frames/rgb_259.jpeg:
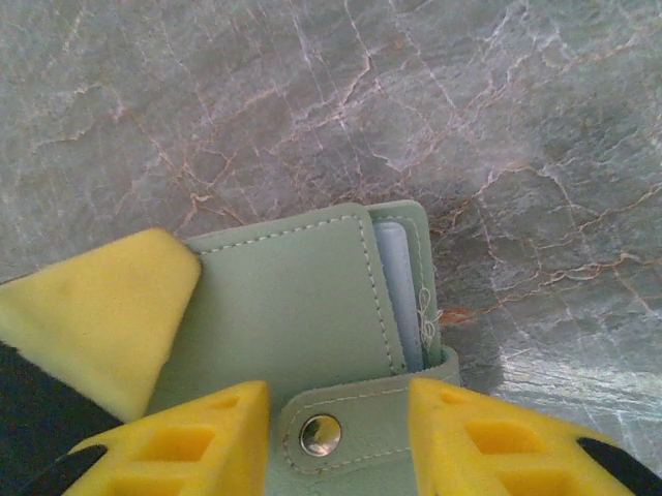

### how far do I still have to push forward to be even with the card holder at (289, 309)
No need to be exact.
14 mm

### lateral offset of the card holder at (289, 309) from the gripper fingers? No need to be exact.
Left by 12 mm

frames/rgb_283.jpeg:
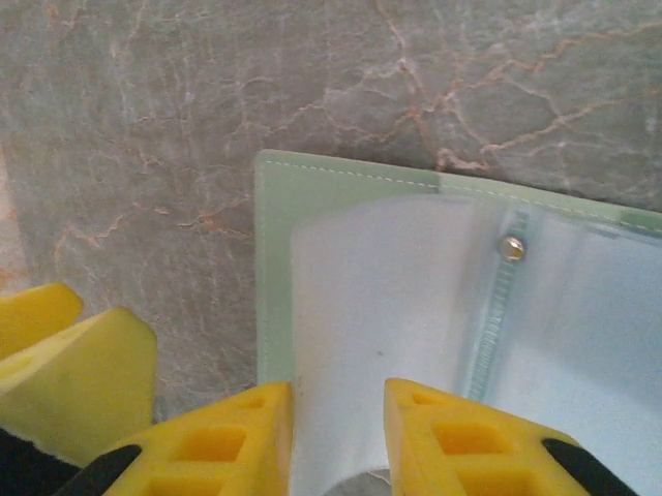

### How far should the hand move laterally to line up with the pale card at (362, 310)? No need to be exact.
Right by 9 mm

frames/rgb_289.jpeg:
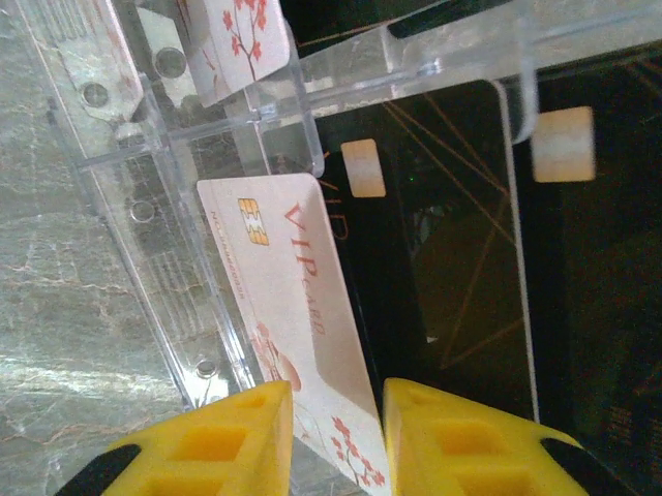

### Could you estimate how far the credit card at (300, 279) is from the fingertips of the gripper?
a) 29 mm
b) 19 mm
a

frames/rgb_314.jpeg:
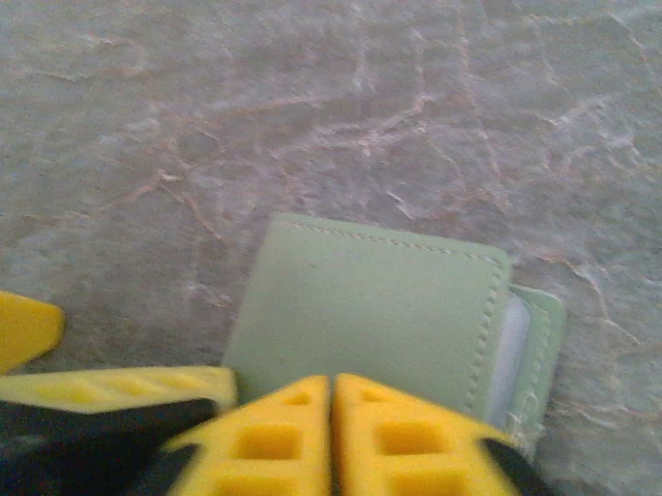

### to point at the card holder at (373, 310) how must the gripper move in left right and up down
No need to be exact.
Right by 9 mm, then up by 14 mm

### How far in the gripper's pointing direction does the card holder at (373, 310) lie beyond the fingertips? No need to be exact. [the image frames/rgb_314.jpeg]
14 mm

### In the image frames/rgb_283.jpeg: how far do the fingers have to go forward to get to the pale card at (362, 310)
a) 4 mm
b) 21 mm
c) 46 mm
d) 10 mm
c

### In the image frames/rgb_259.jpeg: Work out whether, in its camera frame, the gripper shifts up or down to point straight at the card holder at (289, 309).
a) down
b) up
b

